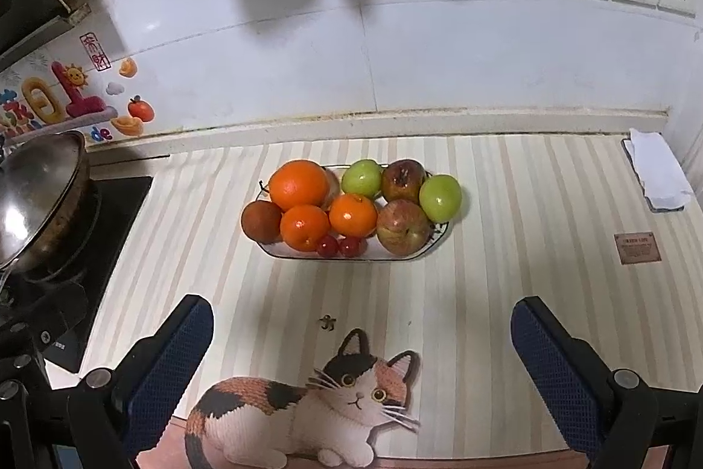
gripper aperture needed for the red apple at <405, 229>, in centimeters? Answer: 6.5
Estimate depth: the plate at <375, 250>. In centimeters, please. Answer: 47.4
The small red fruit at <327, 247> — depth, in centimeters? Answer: 44.9
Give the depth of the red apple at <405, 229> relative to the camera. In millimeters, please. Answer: 427
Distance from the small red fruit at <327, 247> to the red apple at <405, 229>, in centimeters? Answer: 9.7
